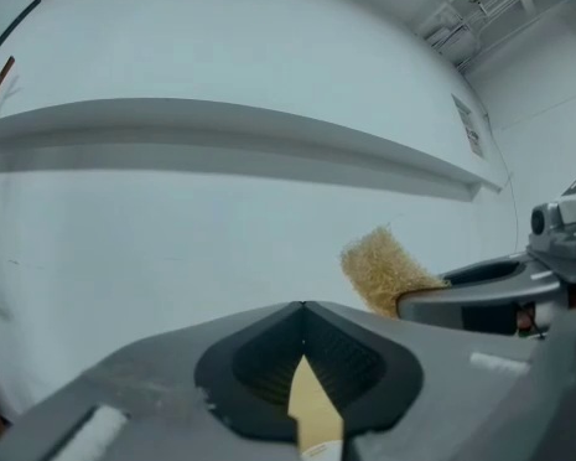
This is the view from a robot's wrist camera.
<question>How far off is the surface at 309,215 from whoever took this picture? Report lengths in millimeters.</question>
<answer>612 millimeters</answer>
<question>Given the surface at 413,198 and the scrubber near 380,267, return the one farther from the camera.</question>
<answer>The surface at 413,198</answer>
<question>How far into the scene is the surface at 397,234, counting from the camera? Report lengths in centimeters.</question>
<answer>71.1 centimeters</answer>
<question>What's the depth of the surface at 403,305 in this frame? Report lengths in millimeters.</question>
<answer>116 millimeters</answer>
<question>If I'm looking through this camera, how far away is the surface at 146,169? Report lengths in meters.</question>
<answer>0.472 meters</answer>
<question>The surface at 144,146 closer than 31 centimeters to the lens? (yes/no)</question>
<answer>No</answer>
